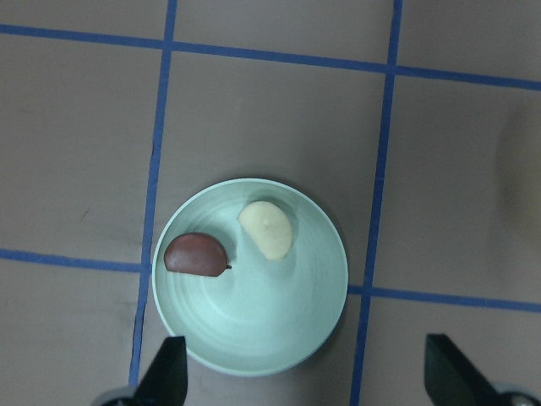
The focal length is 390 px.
Is the green plate @ 254,320 on the left or right of the gripper as seen in the photo? -> Left
Forward gap along the gripper's axis between gripper tips and the green plate @ 254,320? [centimetres] -> 25.6 centimeters
